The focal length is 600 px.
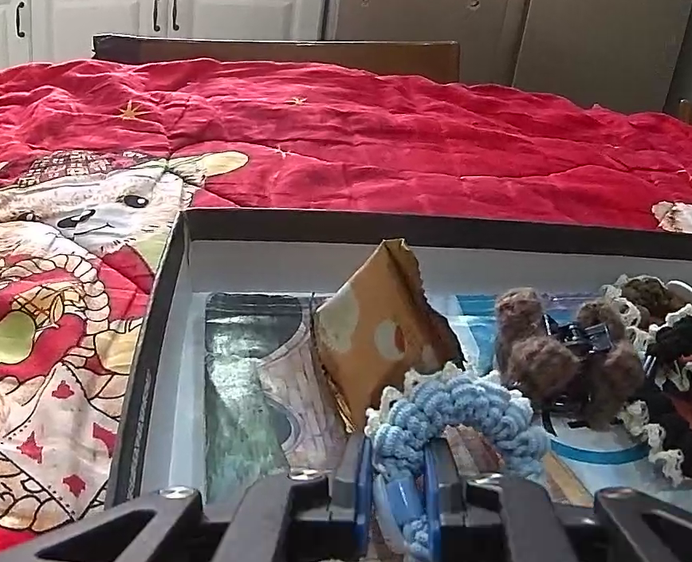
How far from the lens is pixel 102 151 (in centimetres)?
37.1

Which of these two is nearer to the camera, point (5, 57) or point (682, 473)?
point (682, 473)

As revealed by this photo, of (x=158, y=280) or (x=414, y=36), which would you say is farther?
(x=414, y=36)

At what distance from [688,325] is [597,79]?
1376 mm

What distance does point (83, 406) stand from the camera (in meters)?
0.191

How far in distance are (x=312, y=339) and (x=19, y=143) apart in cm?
29.2

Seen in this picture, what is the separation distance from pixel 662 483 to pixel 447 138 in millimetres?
319

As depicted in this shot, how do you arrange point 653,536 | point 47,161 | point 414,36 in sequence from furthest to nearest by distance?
1. point 414,36
2. point 47,161
3. point 653,536

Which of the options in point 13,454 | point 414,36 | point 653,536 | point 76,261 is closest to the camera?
point 653,536

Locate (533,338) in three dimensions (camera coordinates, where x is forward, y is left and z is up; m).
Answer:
(0.195, -0.064, -0.019)

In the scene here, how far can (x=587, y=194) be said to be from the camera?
1.249 ft

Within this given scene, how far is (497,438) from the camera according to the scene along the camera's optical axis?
154mm

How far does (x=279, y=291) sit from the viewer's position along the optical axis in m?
0.246

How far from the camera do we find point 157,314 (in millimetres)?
186

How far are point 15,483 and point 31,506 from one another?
0.46 inches

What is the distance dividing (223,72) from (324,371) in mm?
402

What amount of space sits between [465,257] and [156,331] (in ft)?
0.453

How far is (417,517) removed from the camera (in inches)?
5.19

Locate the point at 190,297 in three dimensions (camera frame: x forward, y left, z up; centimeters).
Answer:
(23.0, 6.2, -0.6)

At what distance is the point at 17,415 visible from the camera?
184 millimetres

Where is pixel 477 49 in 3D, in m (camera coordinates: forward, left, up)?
(1.322, -0.304, 0.556)

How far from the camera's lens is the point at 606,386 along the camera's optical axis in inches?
7.55
